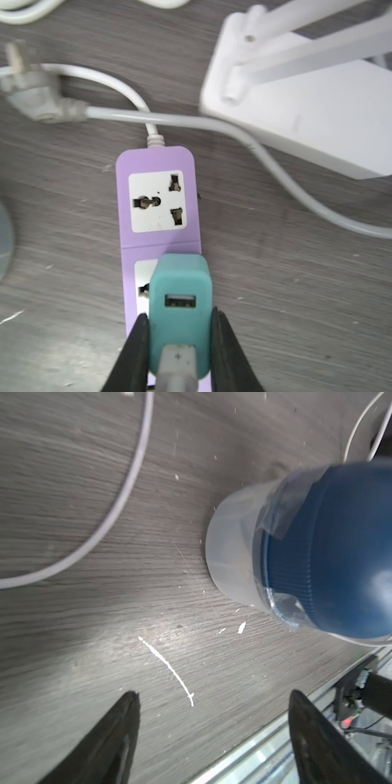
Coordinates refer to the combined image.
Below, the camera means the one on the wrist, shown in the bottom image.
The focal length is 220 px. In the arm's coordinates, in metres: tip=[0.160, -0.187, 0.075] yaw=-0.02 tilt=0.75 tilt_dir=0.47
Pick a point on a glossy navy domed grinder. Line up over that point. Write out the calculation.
Glossy navy domed grinder: pixel (347, 544)
Going straight down, the gripper lands at: (148, 652)
Error right in the image ~ 0.046 m
Error up in the image ~ 0.064 m
Image right, in the arm's axes = (cos(yaw), sin(yaw)) = (cos(-0.02), sin(-0.02)) = (1.000, -0.020)
Image up, in the arm's axes = (-sin(yaw), cos(yaw)) = (0.020, 1.000)
Move = error right * image right + error up * image up = 0.046 * (1.000, -0.020) + 0.064 * (0.020, 1.000) = (0.047, 0.063) m
New position = tip + move = (0.160, -0.187) + (0.047, 0.063) = (0.207, -0.124) m
Distance to move = sqrt(0.047**2 + 0.063**2) = 0.079 m
Already lined up (within 0.02 m)? 0.079 >= 0.02, so no
